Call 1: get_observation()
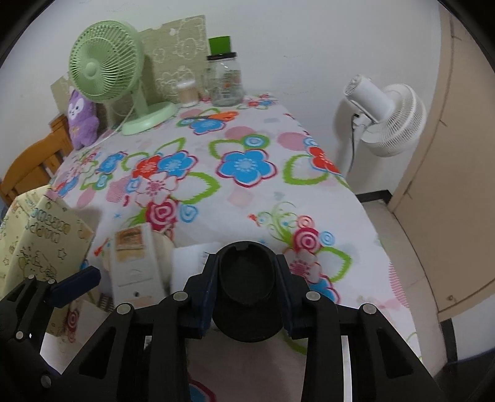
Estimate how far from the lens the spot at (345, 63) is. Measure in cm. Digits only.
43.7
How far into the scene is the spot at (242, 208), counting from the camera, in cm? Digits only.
20.6
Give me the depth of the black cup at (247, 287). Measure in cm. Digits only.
10.8
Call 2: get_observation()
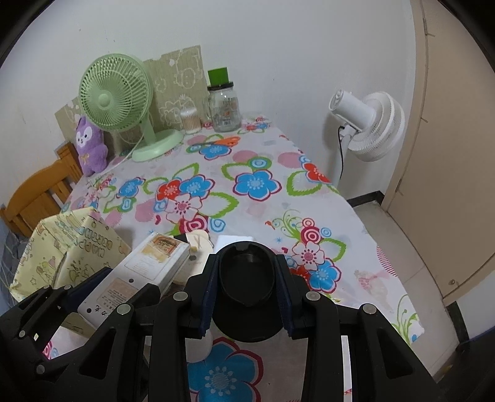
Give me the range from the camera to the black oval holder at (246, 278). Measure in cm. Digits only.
11.2
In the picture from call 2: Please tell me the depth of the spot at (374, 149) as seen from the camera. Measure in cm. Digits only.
49.4
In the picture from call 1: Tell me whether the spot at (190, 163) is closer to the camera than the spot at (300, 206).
no
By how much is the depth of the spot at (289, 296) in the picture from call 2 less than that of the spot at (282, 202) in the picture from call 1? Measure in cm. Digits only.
12.9
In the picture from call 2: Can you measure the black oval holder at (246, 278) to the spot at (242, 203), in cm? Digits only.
18.9
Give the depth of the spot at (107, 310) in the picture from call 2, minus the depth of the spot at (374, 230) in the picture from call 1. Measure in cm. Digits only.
-8.1
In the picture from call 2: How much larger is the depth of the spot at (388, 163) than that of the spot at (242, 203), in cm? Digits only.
62.7
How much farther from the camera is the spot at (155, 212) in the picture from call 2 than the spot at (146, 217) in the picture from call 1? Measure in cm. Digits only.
9.4
